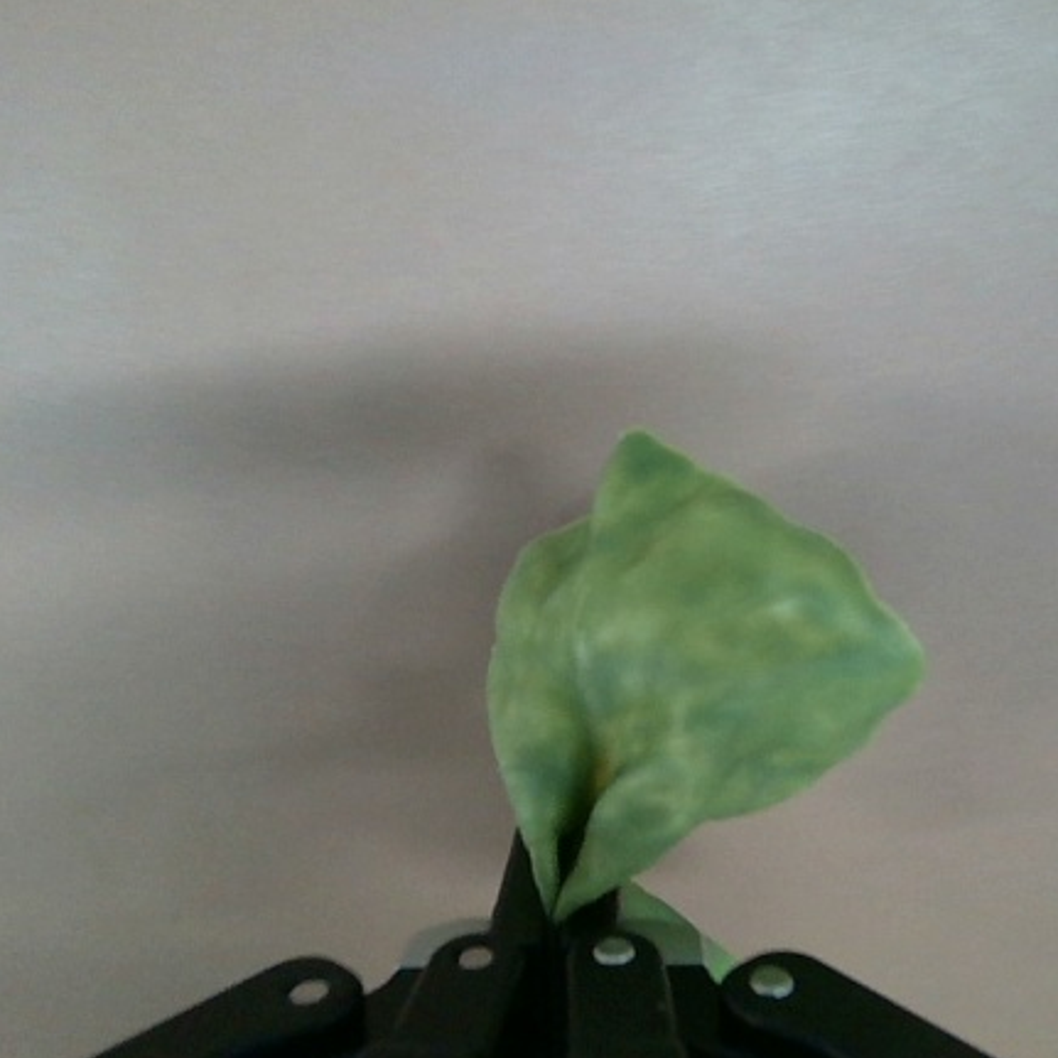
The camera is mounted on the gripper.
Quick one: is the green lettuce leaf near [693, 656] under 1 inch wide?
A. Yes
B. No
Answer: B
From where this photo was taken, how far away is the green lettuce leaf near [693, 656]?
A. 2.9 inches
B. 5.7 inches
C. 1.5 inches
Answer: B
